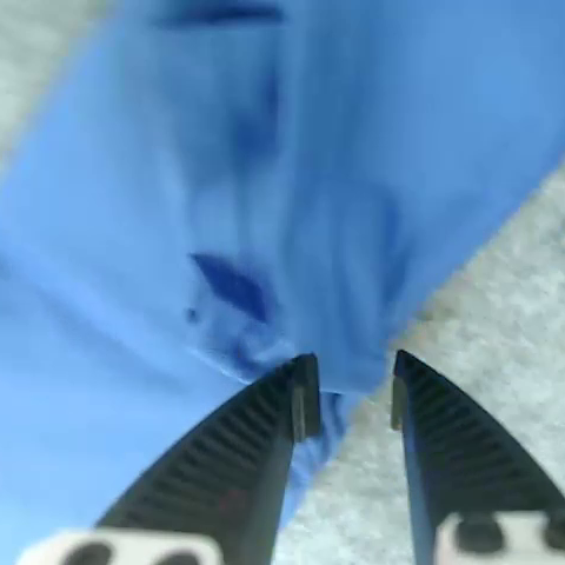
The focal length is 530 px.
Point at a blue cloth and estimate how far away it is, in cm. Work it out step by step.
Location: (245, 185)
Edge pixels: (66, 70), (395, 333)
Size in the image = √((395 - 66)² + (333 - 70)²) = 421 px
True size ≈ 12.4 cm
Distance from the camera = focal length × true size / size in the image = 530 × 12.4 / 421 = 15.6 cm
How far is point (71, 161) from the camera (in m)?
0.154
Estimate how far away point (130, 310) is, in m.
0.176
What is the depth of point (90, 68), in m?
0.143
